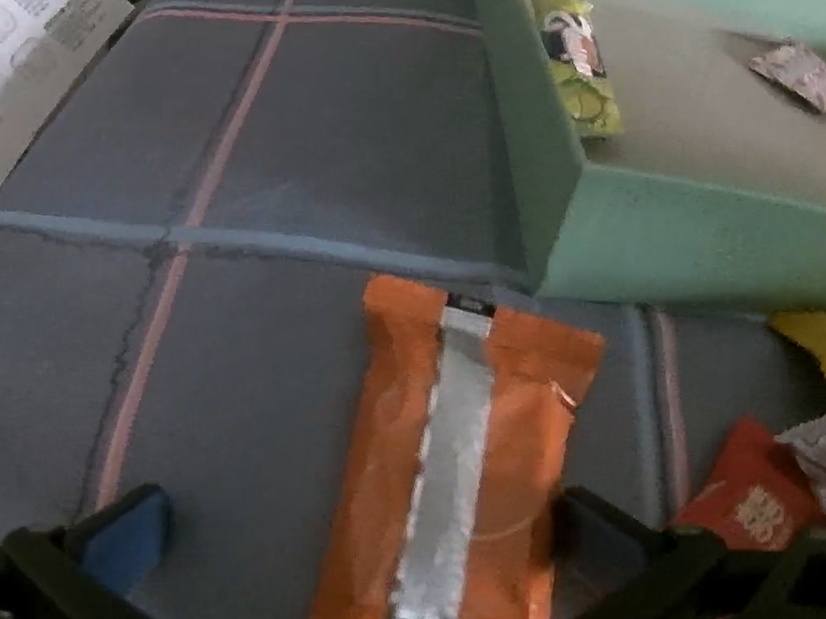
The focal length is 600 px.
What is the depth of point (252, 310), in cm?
18.7
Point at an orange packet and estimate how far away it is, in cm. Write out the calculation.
Position in the image: (460, 468)
Endpoints: (346, 465), (549, 507)
Apparent size = sqrt((549 - 346)**2 + (507 - 465)**2) = 207 px
Real size ~ 4.8 cm
Distance from the camera = focal length * real size / apparent size = 600 * 4.8 / 207 = 13.9 cm
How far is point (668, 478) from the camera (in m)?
0.16
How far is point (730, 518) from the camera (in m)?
0.13
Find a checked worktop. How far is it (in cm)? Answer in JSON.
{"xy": [273, 168], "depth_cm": 22.2}
